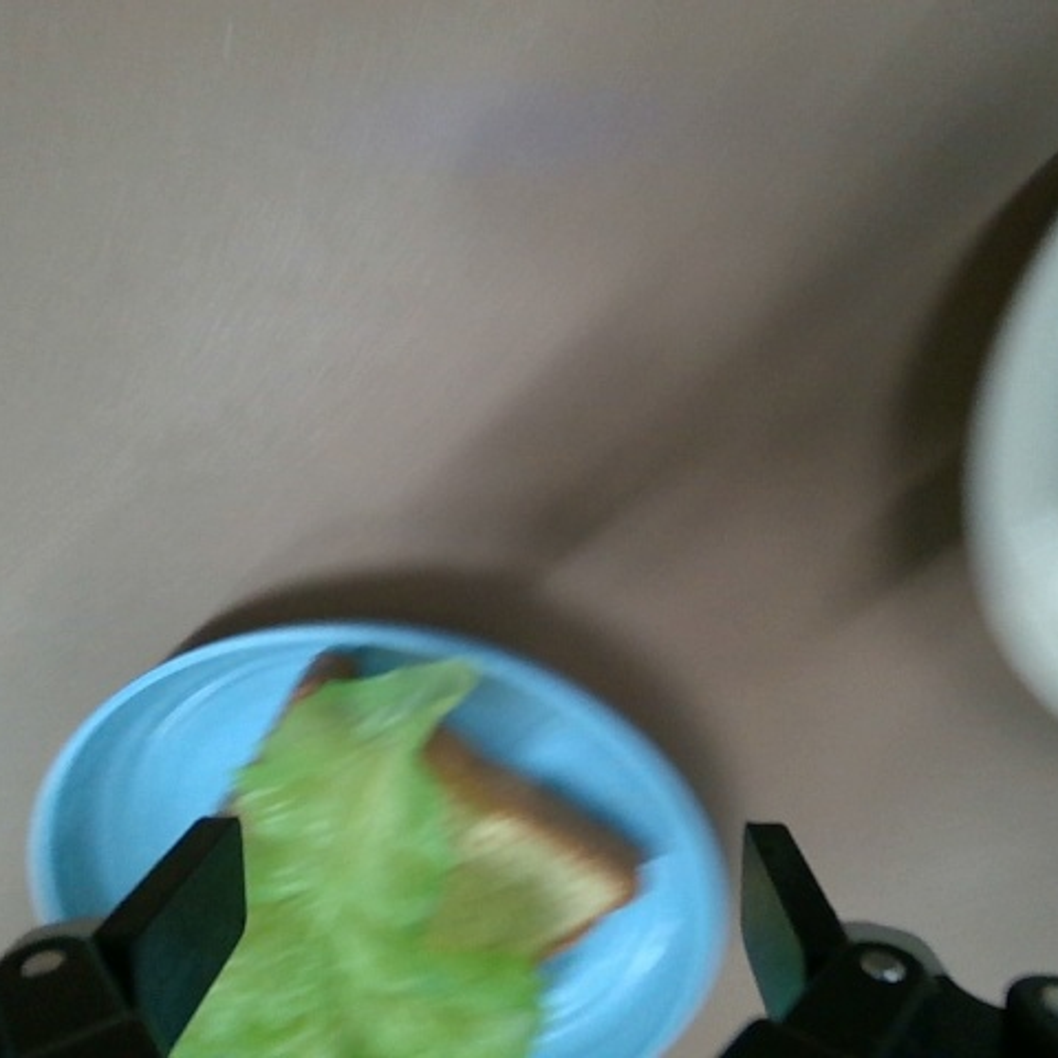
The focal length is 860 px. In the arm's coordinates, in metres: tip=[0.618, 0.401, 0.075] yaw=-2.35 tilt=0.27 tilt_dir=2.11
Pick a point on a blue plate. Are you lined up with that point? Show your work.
Blue plate: at (148, 765)
Going straight down, the gripper lands at: (530, 678)
Error right in the image ≈ -0.112 m
Error up in the image ≈ -0.036 m
Image right, in the arm's axes = (cos(yaw), sin(yaw)) = (cos(-2.35), sin(-2.35)) = (-0.703, -0.711)
Image up, in the arm's axes = (-sin(yaw), cos(yaw)) = (0.711, -0.703)
Move = error right · image right + error up · image up = -0.112 · (-0.703, -0.711) + (-0.036) · (0.711, -0.703) = (0.053, 0.105) m
New position = tip + move = (0.618, 0.401) + (0.053, 0.105) = (0.671, 0.506) m
Distance to move = √(0.053² + 0.105²) = 0.118 m
Lined up (within 0.02 m)? 0.118 ≥ 0.02, so no
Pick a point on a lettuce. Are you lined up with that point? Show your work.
Lettuce: at (336, 970)
Going straight down, the gripper lands at: (530, 678)
Error right in the image ≈ -0.056 m
Error up in the image ≈ -0.086 m
Image right, in the arm's axes = (cos(yaw), sin(yaw)) = (cos(-2.35), sin(-2.35)) = (-0.703, -0.711)
Image up, in the arm's axes = (-sin(yaw), cos(yaw)) = (0.711, -0.703)
Move = error right · image right + error up · image up = -0.056 · (-0.703, -0.711) + (-0.086) · (0.711, -0.703) = (-0.022, 0.100) m
New position = tip + move = (0.618, 0.401) + (-0.022, 0.100) = (0.596, 0.501) m
Distance to move = √((-0.022)² + 0.100²) = 0.102 m
Lined up (within 0.02 m)? 0.102 ≥ 0.02, so no
